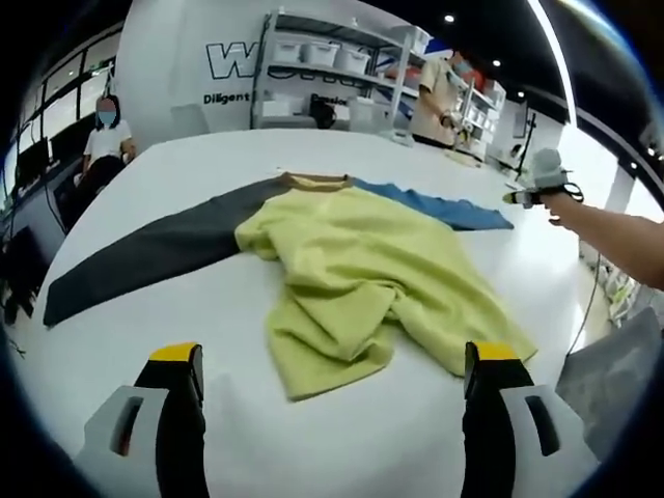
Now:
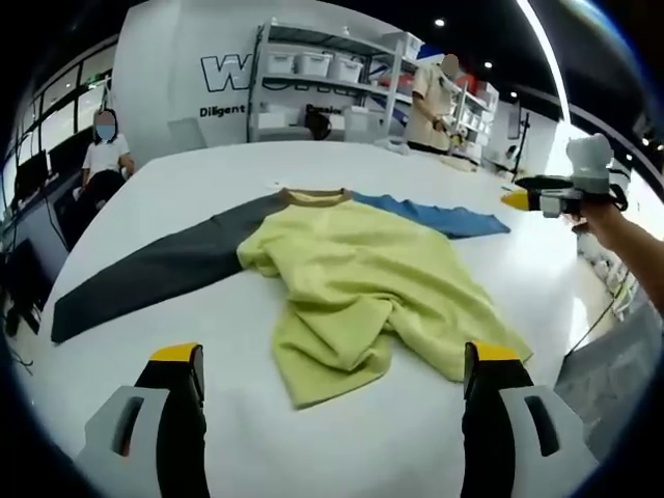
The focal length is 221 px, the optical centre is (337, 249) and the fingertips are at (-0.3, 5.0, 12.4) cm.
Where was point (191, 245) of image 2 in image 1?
[189, 226]
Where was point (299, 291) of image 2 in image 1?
[298, 273]
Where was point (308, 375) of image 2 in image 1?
[305, 364]
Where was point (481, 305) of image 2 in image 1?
[486, 299]
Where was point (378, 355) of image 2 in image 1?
[379, 345]
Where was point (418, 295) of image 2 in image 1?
[422, 284]
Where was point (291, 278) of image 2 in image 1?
[290, 261]
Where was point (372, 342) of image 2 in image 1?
[374, 332]
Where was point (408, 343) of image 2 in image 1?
[411, 334]
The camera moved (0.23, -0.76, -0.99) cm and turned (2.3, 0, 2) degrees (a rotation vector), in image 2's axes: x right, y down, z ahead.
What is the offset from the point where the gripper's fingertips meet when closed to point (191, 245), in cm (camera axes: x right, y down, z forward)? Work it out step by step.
Match in image 1: (189, 226)
Lens distortion: too large to triangulate
Estimated depth ≈ 24.1 cm
Right of the camera ≈ -18.9 cm
Down from the camera ≈ -0.5 cm
From the fingertips = (right, down, depth) − fingertips = (-18.9, -0.5, 24.1) − (-0.3, 5.0, 12.4) = (-18.6, -5.5, 11.7) cm
Is that point where the fingertips would close? no
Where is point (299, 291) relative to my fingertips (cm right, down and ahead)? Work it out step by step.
Match in image 1: (298, 273)
Lens distortion: small
Without the rotation = (298, 273) rotated by (-2.3, 0, -2) degrees = (299, 283)
Shift in y = 283 − 291 = -8 px, too small to triangulate
Estimated depth ≈ 19.0 cm
Right of the camera = (x − centre x) × depth ÷ focal length = (299 − 337) × 19.0 ÷ 221 = -3.3 cm
Down from the camera = (y − centre y) × depth ÷ focal length = (291 − 249) × 19.0 ÷ 221 = 3.6 cm
From the fingertips = (right, down, depth) − fingertips = (-3.3, 3.6, 19.0) − (-0.3, 5.0, 12.4) = (-3.0, -1.4, 6.6) cm
Is that point where the fingertips would close? no
